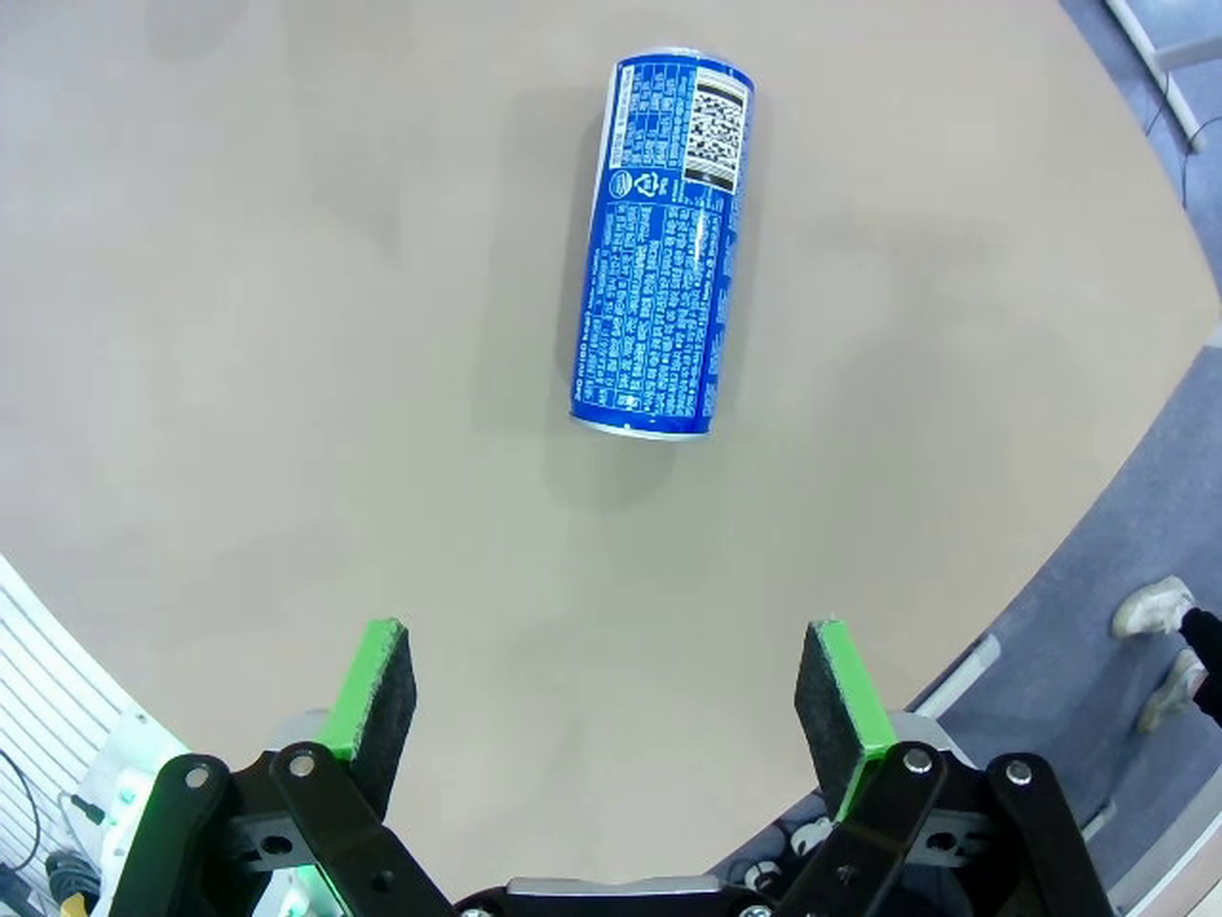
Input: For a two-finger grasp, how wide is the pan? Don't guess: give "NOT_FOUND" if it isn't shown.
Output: NOT_FOUND
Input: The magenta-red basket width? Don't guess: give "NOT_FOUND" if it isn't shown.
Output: NOT_FOUND
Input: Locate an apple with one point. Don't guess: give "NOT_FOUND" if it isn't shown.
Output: NOT_FOUND
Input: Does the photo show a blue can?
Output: yes
